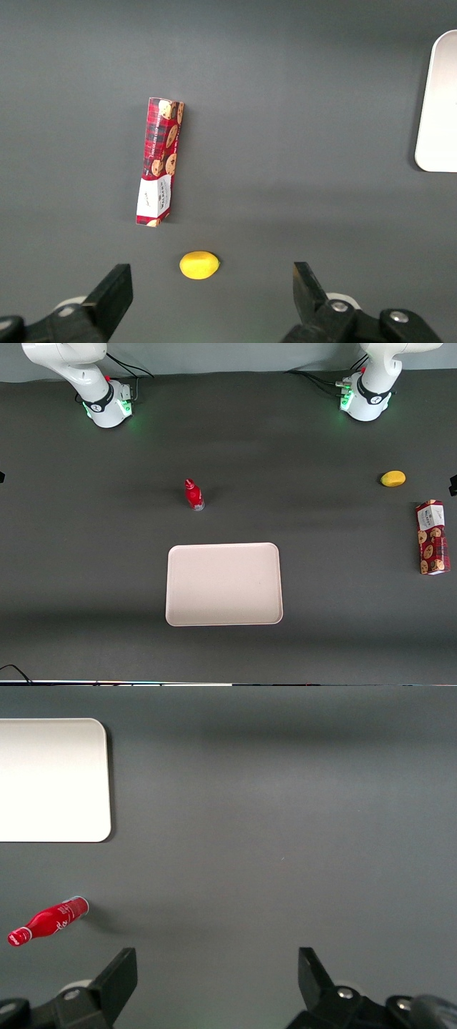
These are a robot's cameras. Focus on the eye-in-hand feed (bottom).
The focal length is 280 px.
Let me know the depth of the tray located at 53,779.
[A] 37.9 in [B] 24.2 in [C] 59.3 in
B
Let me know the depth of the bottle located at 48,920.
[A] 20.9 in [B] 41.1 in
A
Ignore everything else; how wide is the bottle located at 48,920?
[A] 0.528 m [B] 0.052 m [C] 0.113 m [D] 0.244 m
B
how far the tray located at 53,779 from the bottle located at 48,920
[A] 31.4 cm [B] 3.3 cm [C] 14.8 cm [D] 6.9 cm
A
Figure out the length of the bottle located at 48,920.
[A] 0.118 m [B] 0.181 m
B
